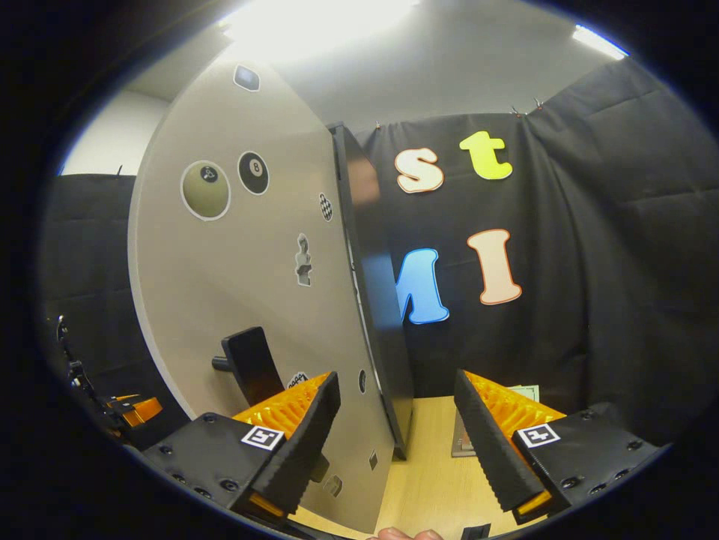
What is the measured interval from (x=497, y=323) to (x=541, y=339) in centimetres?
20.2

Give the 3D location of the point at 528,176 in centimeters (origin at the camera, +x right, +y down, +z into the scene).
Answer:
(68.9, -46.0, 74.6)

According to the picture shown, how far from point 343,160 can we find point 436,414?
88.3 cm

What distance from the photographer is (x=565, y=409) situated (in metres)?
0.526

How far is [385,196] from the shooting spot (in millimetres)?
921

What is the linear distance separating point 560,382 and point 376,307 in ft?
2.824

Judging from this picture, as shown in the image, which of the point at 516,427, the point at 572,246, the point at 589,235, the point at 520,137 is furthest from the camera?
the point at 520,137

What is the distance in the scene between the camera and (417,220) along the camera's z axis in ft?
2.893

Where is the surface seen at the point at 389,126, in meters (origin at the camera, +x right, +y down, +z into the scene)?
(0.115, -0.777, 0.943)

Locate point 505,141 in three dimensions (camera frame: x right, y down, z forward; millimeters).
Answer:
(639, -686, 793)

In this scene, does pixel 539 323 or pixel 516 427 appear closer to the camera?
pixel 516 427

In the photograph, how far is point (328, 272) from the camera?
13.66 inches

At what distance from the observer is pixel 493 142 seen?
81.5cm

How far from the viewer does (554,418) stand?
58mm

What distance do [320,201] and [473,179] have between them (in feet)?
2.537

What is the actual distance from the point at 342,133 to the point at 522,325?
0.910m

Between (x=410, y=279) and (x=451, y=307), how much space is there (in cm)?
19.4

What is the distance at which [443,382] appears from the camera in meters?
0.796

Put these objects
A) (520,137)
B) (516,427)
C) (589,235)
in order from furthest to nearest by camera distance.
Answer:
(520,137) > (589,235) > (516,427)

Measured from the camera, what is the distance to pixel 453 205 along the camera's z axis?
0.852 metres

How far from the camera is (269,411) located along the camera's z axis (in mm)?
92
